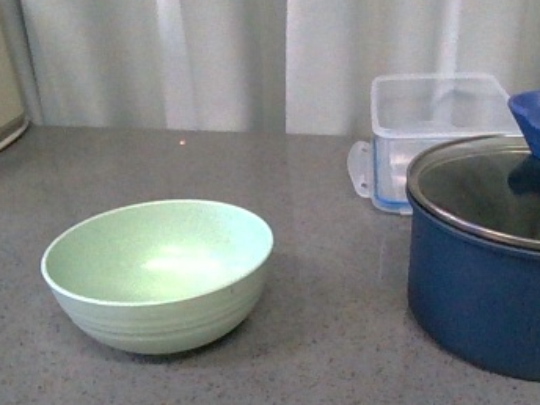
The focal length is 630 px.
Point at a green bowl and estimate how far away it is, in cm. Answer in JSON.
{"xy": [156, 275], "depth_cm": 41.5}
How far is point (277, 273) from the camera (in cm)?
44.4
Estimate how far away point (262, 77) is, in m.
0.721
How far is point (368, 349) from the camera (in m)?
0.366
